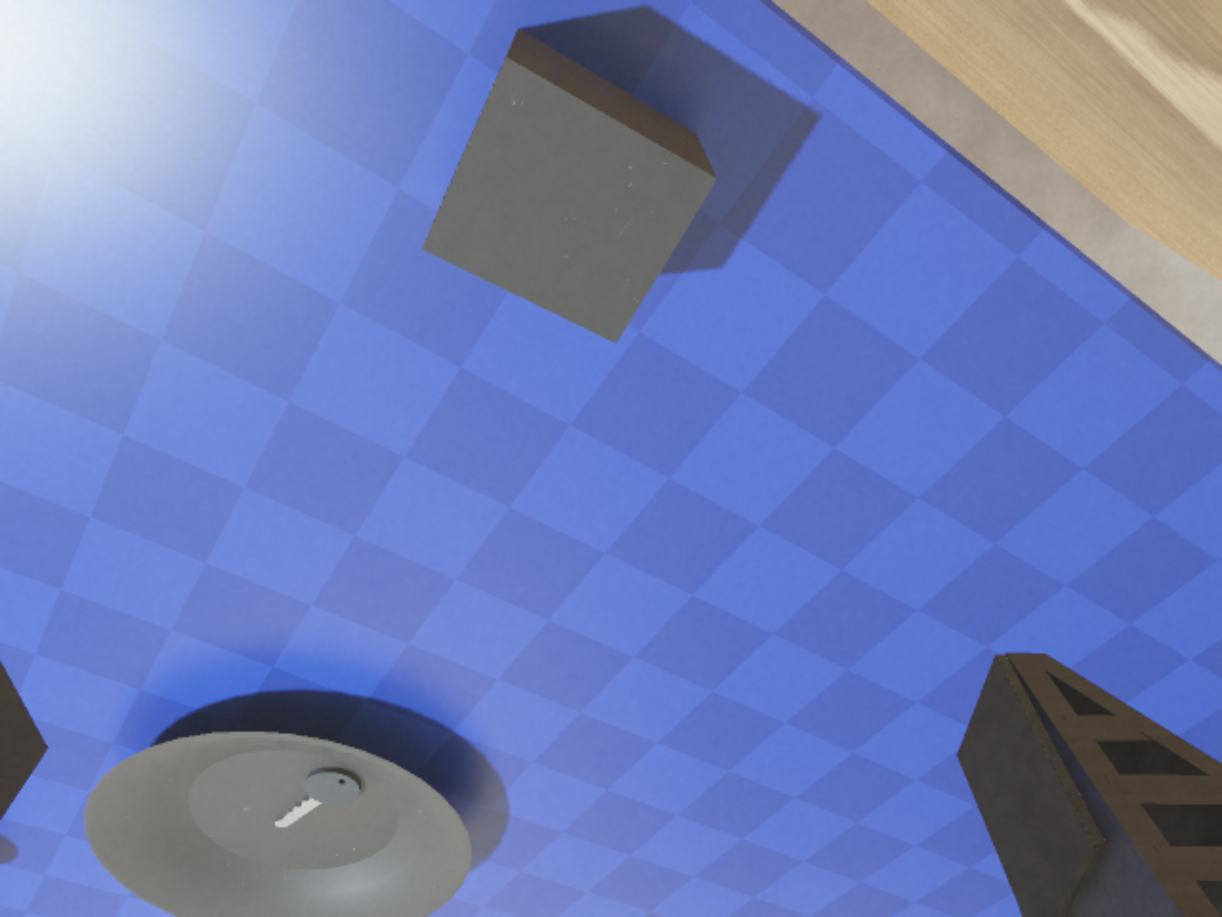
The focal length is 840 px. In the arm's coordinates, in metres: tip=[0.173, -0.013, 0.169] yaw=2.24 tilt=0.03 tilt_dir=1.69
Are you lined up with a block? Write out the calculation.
Block: pixel (569, 191)
Where the gripper would land: (547, 207)
Offset right in the picture ≈ 0.007 m
Offset up in the picture ≈ 0.005 m
Picture right, in the arm's axes = (cos(yaw), sin(yaw)) = (cos(2.24), sin(2.24)) = (-0.620, 0.784)
Picture up, in the arm's axes = (-sin(yaw), cos(yaw)) = (-0.784, -0.620)
Move = offset right × picture right + offset up × picture up = 0.007 × (-0.620, 0.784) + 0.005 × (-0.784, -0.620) = (-0.008, 0.002) m
Goal = tip + move = (0.173, -0.013) + (-0.008, 0.002) = (0.165, -0.011) m
Distance to move = √((-0.008)² + 0.002²) = 0.008 m
Lined up (within 0.02 m)? 0.008 < 0.02, so yes
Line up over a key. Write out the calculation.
Key: pixel (323, 791)
Where the gripper would land: (547, 207)
Offset right in the picture ≈ -0.123 m
Offset up in the picture ≈ -0.316 m
Picture right, in the arm's axes = (cos(yaw), sin(yaw)) = (cos(2.24), sin(2.24)) = (-0.620, 0.784)
Picture up, in the arm's axes = (-sin(yaw), cos(yaw)) = (-0.784, -0.620)
Move = offset right × picture right + offset up × picture up = -0.123 × (-0.620, 0.784) + (-0.316) × (-0.784, -0.620) = (0.324, 0.099) m
Goal = tip + move = (0.173, -0.013) + (0.324, 0.099) = (0.497, 0.086) m
Distance to move = √(0.324² + 0.099²) = 0.339 m
Lined up already (within 0.02 m)? 0.339 ≥ 0.02, so no
